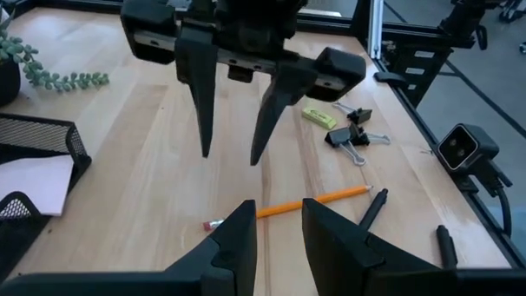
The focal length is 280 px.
If the orange pencil located at (x=276, y=209) were moved to the other side of the black pen located at (x=380, y=199), which way would it travel in the picture, left or right?
[A] left [B] right
=> [B]
With x growing to the right, is centre_x minus the black pen located at (x=380, y=199)'s x less than zero?
[A] yes [B] no
=> [A]
